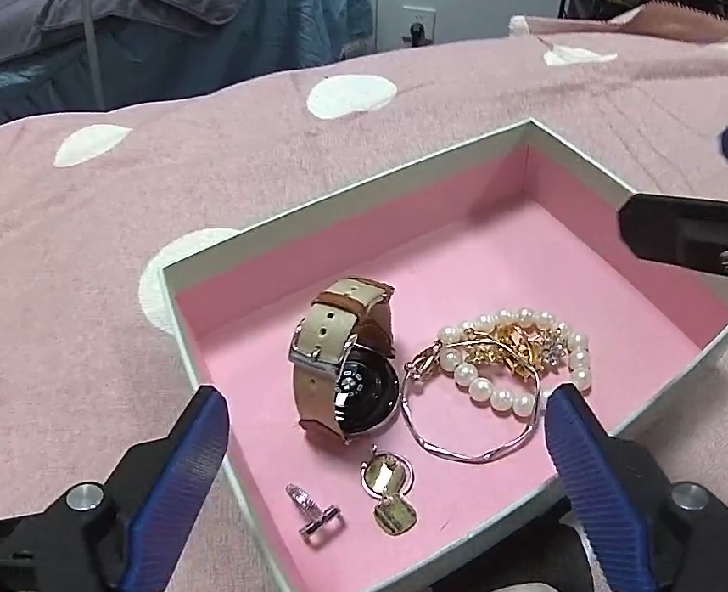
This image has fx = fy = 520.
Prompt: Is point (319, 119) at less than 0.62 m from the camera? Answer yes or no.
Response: yes

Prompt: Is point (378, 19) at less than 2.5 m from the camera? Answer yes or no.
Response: yes

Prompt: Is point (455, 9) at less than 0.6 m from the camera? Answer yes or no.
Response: no

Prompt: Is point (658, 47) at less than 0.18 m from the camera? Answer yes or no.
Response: no

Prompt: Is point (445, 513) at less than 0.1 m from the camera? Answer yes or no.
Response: no

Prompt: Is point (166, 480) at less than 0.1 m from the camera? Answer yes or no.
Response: yes

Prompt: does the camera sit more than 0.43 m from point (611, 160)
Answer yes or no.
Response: no

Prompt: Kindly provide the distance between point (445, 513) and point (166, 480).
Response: about 0.124 m

